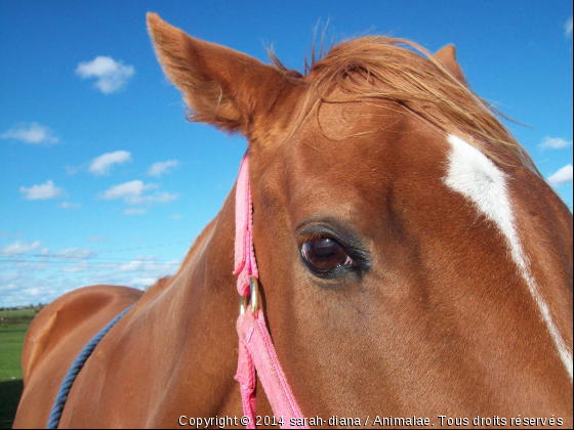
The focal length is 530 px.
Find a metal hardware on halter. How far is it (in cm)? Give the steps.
Location: (252, 297)
Endpoints: (242, 314), (256, 278)
Apparent span = √((256 − 242)² + (314 − 278)²) = 39 px
Real span ≈ 4.5 cm
Depth = focal length × real span ÷ apparent span = 530 × 4.5 ÷ 39 = 61.2 cm
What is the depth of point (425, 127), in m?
0.57
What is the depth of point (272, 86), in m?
0.68
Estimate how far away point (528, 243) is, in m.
0.50
